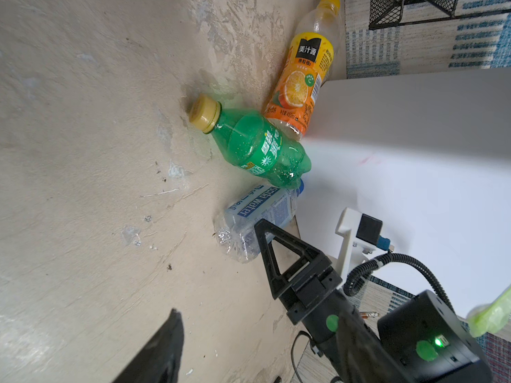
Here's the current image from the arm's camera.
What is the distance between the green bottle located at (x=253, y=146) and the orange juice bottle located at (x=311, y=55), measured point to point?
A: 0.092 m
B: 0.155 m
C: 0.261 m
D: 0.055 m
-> B
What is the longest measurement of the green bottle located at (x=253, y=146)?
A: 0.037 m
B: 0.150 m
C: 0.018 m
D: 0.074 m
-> B
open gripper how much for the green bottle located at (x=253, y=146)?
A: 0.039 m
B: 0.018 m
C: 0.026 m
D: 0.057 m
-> D
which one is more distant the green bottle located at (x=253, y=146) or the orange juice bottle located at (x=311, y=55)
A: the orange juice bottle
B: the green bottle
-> A
